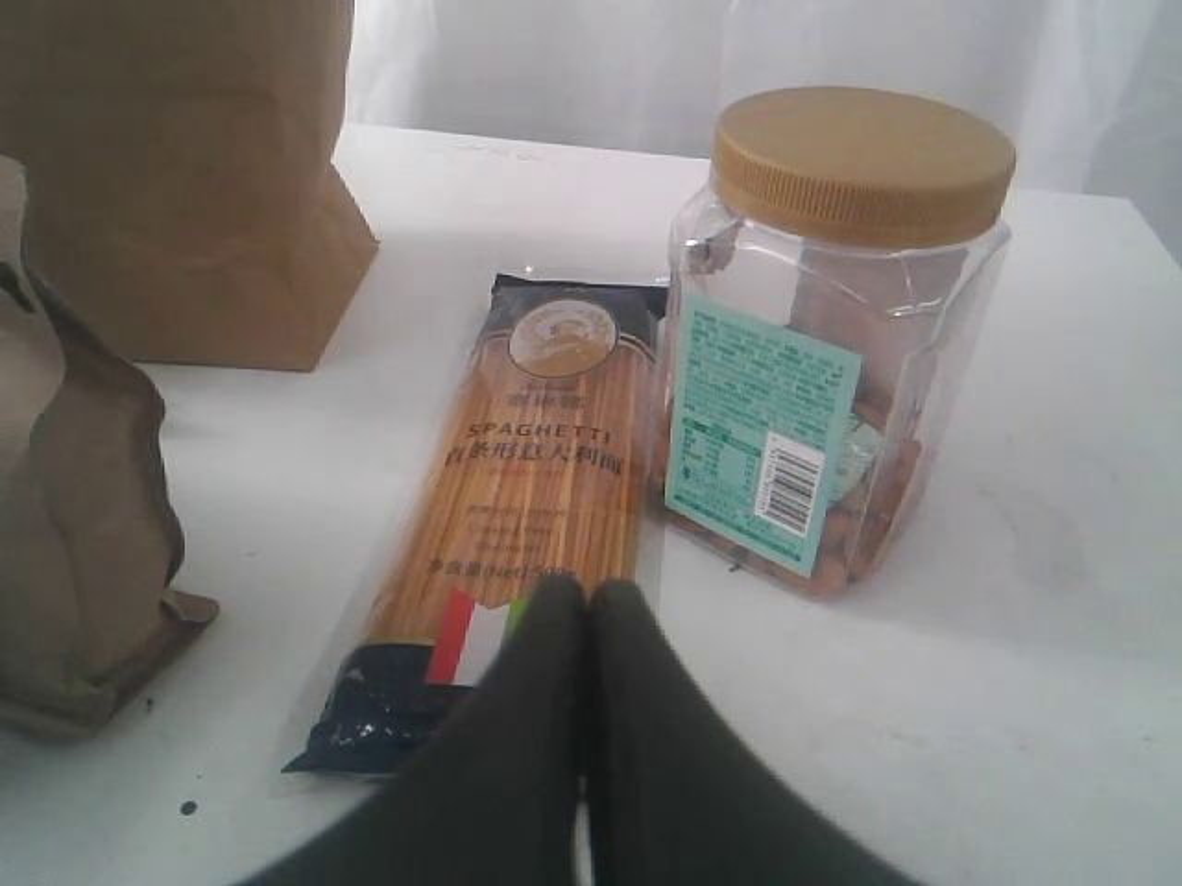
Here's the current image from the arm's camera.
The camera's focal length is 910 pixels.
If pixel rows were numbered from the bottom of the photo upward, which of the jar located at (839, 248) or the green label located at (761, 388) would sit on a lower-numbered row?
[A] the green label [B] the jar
[A]
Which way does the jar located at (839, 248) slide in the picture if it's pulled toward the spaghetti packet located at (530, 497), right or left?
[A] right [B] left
[B]
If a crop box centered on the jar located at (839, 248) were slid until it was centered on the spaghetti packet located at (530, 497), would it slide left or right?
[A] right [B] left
[B]
